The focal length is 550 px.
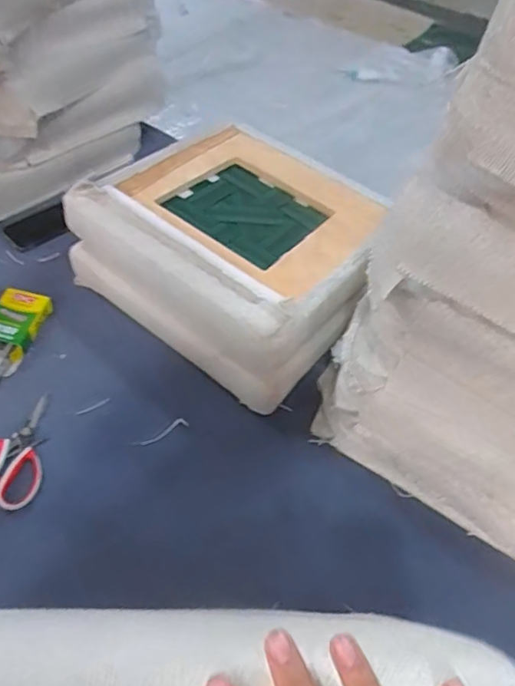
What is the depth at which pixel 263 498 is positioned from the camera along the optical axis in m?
0.740

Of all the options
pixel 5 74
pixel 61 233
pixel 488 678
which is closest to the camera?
pixel 488 678

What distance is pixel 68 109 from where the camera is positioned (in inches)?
44.88

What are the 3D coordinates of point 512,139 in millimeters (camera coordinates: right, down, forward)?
(175, -140, 404)

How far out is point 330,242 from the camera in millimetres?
947

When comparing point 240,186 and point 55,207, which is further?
point 55,207

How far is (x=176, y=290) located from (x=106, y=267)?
0.606ft

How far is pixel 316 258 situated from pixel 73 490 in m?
0.519

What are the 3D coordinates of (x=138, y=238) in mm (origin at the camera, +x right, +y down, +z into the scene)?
(-184, -160, 857)

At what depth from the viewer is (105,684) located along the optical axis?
259 mm

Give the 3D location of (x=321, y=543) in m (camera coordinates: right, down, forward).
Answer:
(0.085, 0.264, 0.716)

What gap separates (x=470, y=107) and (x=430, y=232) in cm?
10.5

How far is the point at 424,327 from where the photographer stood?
0.565m

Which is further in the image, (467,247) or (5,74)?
(5,74)

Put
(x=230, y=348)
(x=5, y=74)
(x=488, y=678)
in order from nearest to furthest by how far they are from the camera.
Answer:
(x=488, y=678), (x=230, y=348), (x=5, y=74)

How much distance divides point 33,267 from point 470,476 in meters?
0.838

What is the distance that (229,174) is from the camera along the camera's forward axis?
41.54 inches

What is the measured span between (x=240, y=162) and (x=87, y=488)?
0.668 meters

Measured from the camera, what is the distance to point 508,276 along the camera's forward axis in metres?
0.479

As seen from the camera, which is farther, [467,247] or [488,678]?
[467,247]

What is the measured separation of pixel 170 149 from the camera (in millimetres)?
1071

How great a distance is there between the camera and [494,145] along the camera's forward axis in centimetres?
41.2

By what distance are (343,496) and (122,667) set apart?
54.7cm
